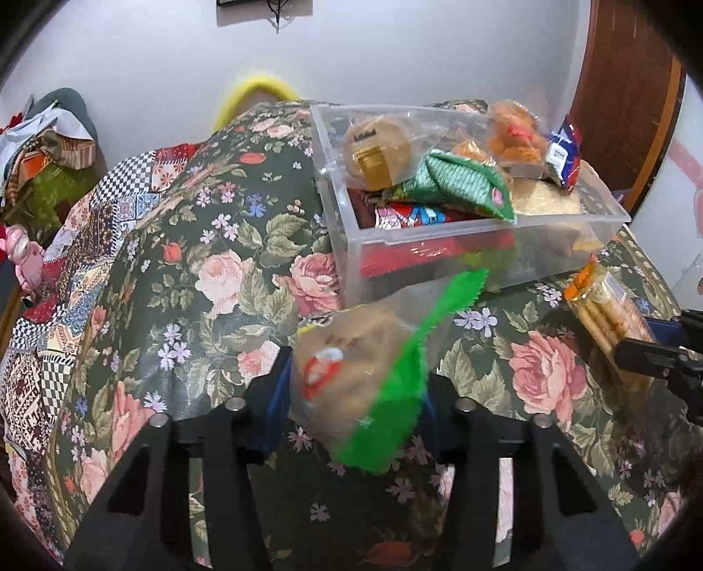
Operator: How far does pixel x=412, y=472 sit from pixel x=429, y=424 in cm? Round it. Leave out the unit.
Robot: 5
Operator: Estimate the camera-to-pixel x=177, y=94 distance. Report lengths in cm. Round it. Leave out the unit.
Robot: 79
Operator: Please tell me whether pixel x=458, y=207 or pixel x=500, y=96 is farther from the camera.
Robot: pixel x=500, y=96
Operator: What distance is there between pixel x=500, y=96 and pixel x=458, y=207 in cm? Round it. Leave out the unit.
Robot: 179
